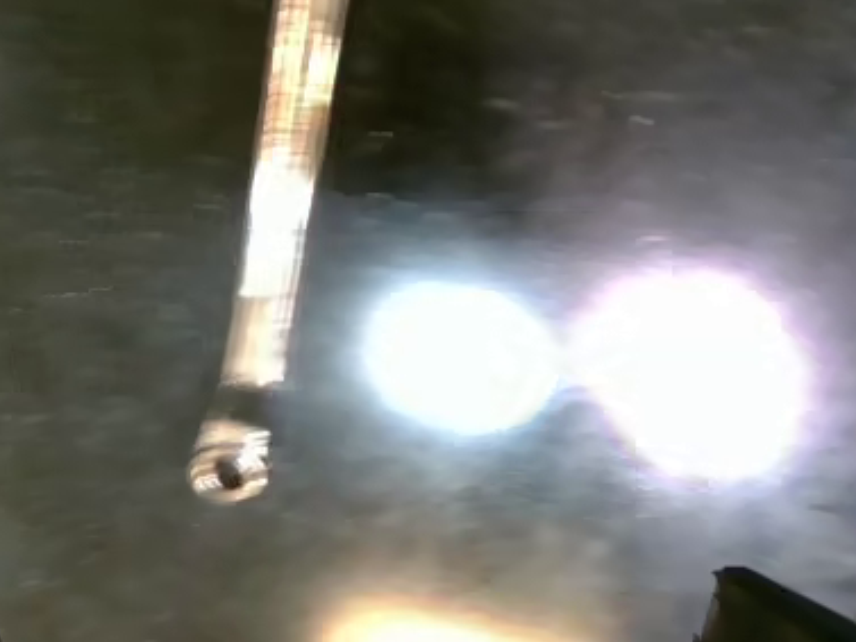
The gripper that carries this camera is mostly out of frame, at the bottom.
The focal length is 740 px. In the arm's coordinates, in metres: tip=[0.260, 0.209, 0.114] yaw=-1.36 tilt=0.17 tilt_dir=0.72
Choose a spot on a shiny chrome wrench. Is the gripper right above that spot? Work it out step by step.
Shiny chrome wrench: pixel (232, 425)
Spot straight below the gripper: (390, 358)
Offset right in the image ≈ -0.046 m
Offset up in the image ≈ -0.023 m
Image right, in the arm's axes = (cos(yaw), sin(yaw)) = (cos(-1.36), sin(-1.36)) = (0.209, -0.978)
Image up, in the arm's axes = (-sin(yaw), cos(yaw)) = (0.978, 0.209)
Move = offset right × image right + offset up × image up = -0.046 × (0.209, -0.978) + (-0.023) × (0.978, 0.209) = (-0.032, 0.040) m
Goal = tip + move = (0.260, 0.209) + (-0.032, 0.040) = (0.228, 0.249) m
Distance to move = √((-0.032)² + 0.040²) = 0.051 m
Lined up (within 0.02 m)? 0.051 ≥ 0.02, so no
